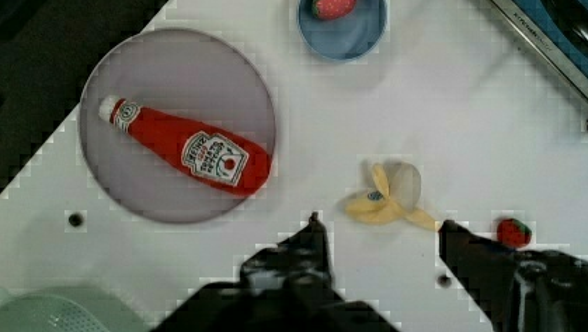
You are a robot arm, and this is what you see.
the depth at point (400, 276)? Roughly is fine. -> 57 centimetres
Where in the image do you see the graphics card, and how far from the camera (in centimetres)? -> This photo doesn't show any graphics card.
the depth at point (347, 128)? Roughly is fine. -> 57 centimetres
